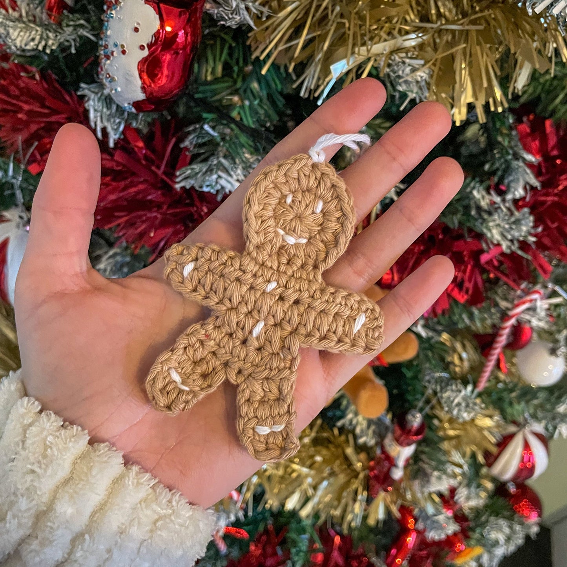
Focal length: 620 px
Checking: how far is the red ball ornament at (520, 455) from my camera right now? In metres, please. I'd estimate 0.508 m.
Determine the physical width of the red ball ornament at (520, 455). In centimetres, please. It's about 5.4 cm across.
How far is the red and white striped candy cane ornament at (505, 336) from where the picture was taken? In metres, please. Depth: 0.459 m.
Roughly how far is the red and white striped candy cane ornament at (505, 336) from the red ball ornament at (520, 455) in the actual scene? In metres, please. Roughly 0.117 m.
